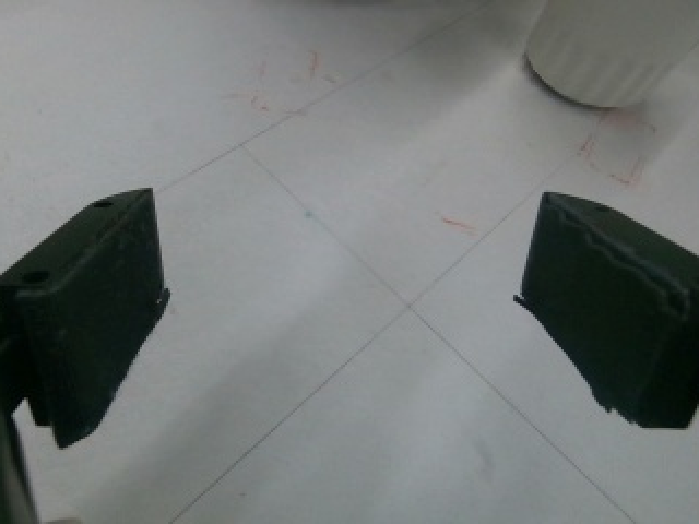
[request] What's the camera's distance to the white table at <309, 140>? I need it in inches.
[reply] 7.6 inches
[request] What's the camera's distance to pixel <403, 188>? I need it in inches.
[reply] 7.5 inches
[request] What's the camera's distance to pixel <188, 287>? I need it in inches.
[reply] 6.0 inches
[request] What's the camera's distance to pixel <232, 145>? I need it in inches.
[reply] 7.3 inches
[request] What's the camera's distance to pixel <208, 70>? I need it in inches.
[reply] 8.1 inches
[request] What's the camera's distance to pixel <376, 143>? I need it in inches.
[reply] 7.8 inches
